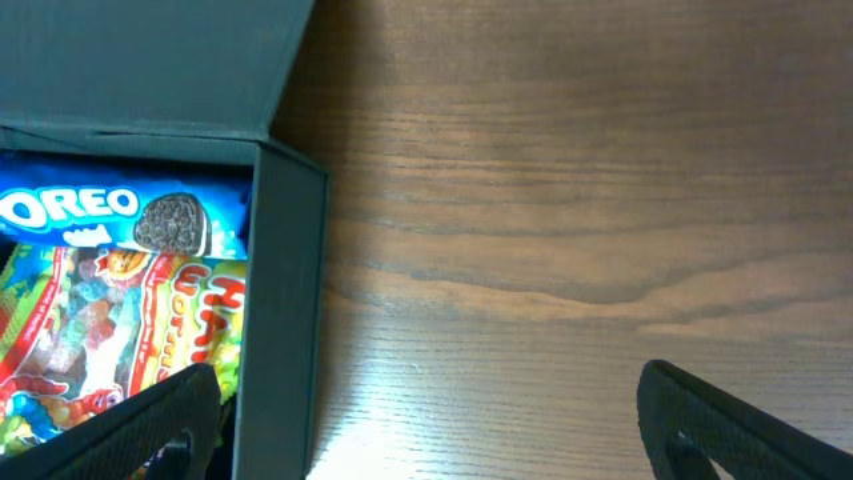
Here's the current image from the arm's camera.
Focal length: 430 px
Hey, can you tell whether the blue Oreo packet is left or right of the gripper in this picture?
Left.
the move from the bright gummy worm bag at (116,315) to the blue Oreo packet at (77,202) in camera left/right, up/down, forward/back? I need it in inches.
0.3 in left; 2.4 in up; 0.6 in back.
